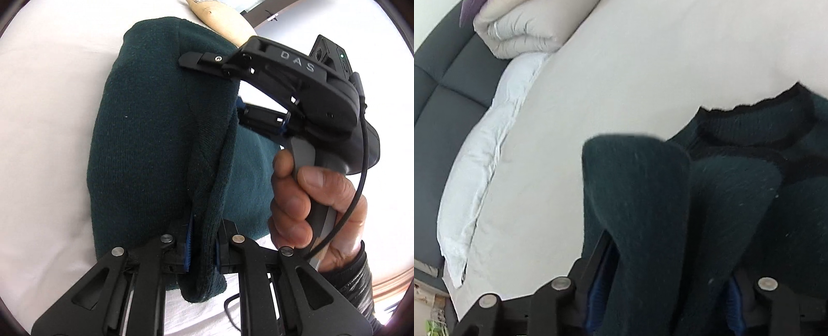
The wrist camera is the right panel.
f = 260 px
Am I right that the point at (734, 122) is closer to the camera than the point at (733, 21), or not? (yes/no) -> Yes.
Give the depth of the point at (819, 147) relative to the camera. -> 4.7 in.
Let me know whether the point at (696, 73) is farther from the camera than 20 in. (yes/no) -> No.
How much farther from the camera is the point at (522, 37) than the point at (647, 103)? -> 26.8 in.
Does the gap between the lens and the point at (607, 286) exceed 6 in? (yes/no) -> No.
